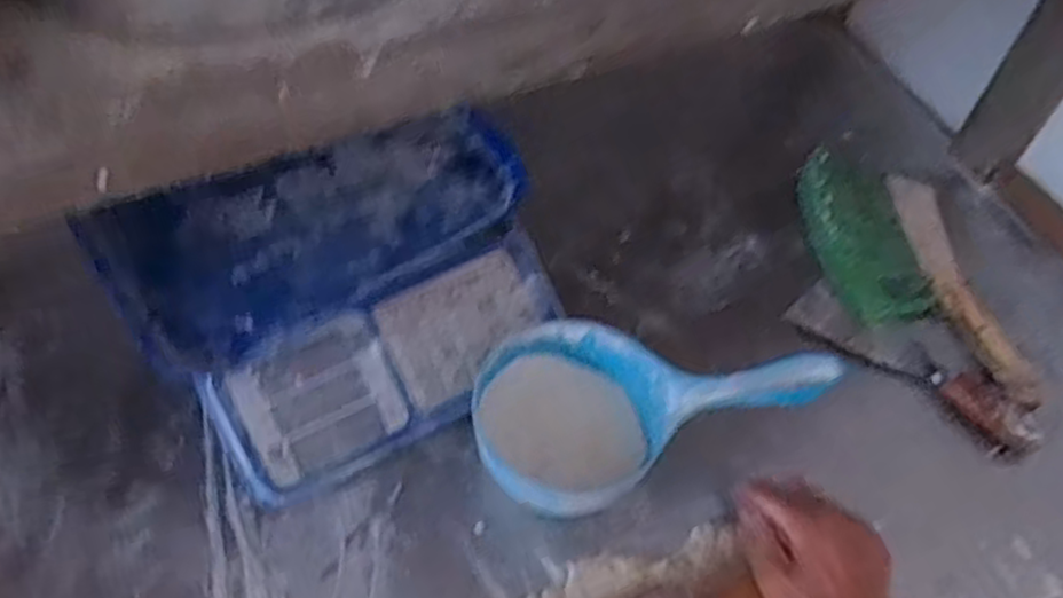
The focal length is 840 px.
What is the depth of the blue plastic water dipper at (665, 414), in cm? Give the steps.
Edge pixels: (532, 509), (832, 355)
Real size: about 23.6 cm
Apparent size = sqrt((832 - 532)^2 + (509 - 355)^2) = 337 px
Depth = focal length * real size / apparent size = 840 * 23.6 / 337 = 58.8 cm
